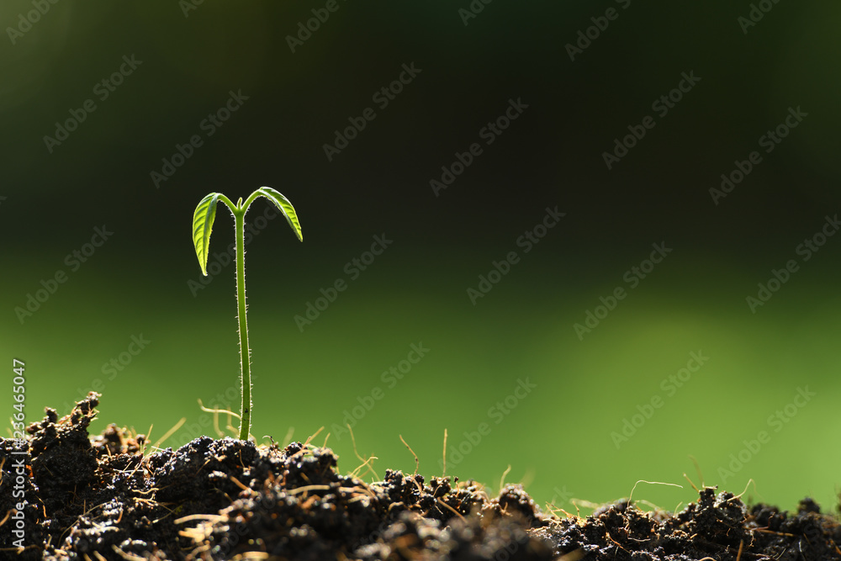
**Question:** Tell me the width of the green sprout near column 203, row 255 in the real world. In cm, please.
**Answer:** Around 2.1 cm, I'd say.

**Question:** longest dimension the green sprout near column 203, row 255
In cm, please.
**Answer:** 5.0 cm.

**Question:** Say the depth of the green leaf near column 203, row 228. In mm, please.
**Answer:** I'd estimate 184 mm.

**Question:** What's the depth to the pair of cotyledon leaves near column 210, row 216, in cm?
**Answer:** About 18.4 cm from the camera.

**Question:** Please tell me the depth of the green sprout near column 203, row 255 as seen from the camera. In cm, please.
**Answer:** I'd estimate 18.6 cm.

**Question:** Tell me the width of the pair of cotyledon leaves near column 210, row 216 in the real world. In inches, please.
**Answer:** I'd estimate 0.8 in.

